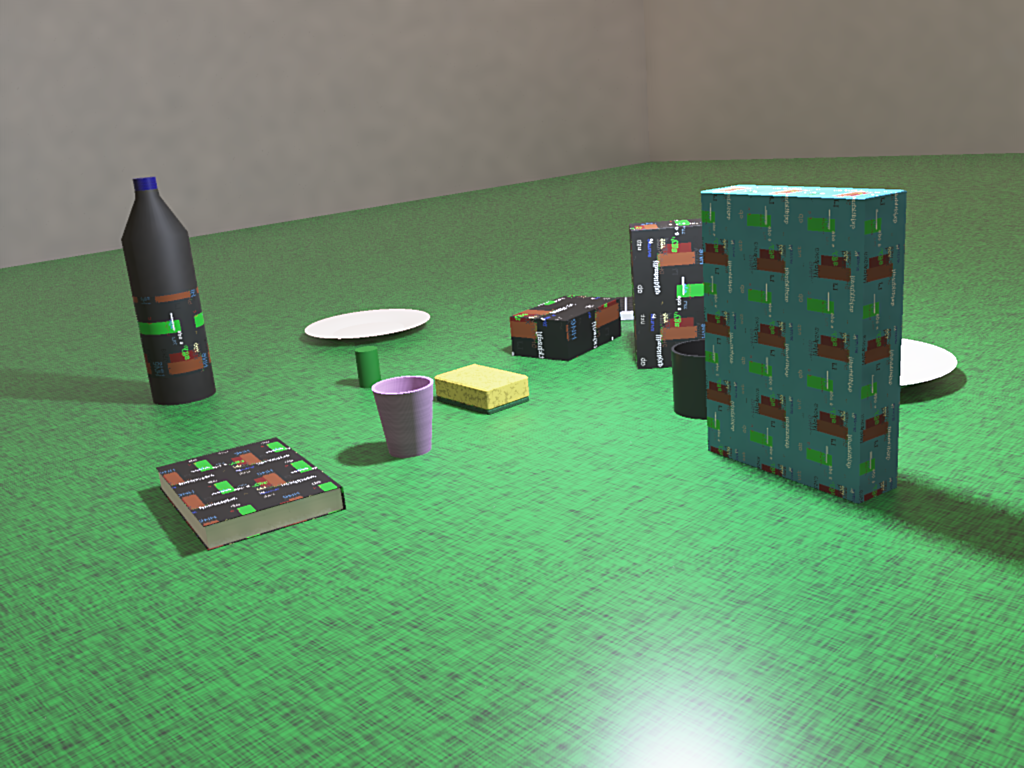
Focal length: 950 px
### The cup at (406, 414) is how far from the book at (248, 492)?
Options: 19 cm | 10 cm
19 cm

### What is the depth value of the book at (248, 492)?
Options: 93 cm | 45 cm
93 cm

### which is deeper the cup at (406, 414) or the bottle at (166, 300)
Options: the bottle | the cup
the bottle

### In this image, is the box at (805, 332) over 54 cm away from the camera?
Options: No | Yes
Yes

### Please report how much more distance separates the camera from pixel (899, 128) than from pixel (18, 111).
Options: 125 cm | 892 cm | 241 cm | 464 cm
125 cm

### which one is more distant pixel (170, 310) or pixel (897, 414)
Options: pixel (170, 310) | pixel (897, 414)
pixel (170, 310)

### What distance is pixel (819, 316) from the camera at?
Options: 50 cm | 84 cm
84 cm

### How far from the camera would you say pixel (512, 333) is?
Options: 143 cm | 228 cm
143 cm

